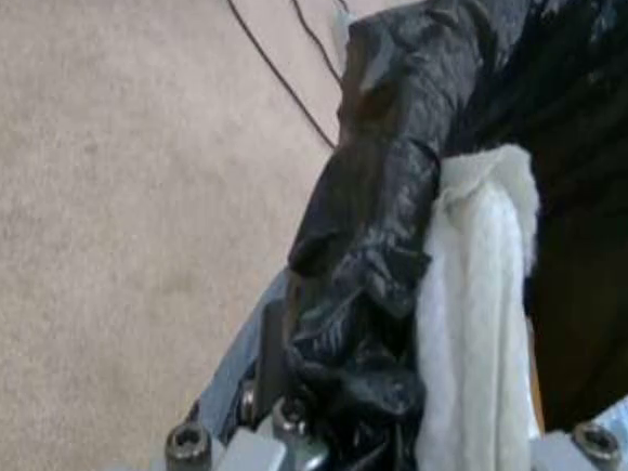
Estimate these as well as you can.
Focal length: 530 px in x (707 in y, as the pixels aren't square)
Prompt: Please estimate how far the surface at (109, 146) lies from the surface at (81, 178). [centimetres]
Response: 6.8 centimetres

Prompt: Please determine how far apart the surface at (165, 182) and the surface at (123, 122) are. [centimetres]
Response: 9.0 centimetres

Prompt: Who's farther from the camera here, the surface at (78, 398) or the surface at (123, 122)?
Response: The surface at (123, 122)

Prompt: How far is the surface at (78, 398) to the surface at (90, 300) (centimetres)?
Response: 9.7 centimetres

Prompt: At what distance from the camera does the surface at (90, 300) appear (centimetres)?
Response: 58.6 centimetres

